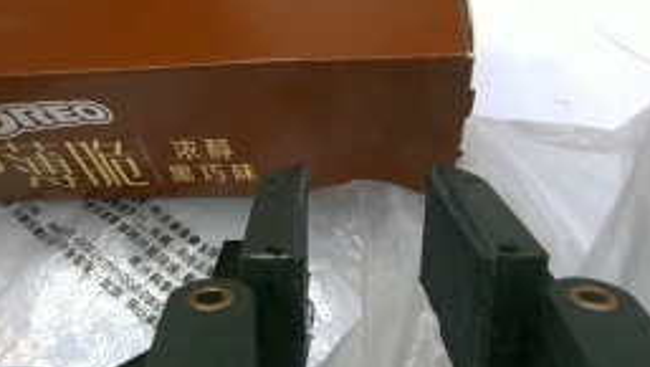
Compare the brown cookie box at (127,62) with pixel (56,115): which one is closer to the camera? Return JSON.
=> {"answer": "brown cookie box at (127,62)"}
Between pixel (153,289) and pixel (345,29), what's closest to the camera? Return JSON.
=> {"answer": "pixel (345,29)"}
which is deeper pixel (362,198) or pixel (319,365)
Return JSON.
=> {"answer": "pixel (362,198)"}
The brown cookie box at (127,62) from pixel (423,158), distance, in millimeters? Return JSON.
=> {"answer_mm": 76}
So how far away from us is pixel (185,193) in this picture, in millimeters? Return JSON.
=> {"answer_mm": 164}
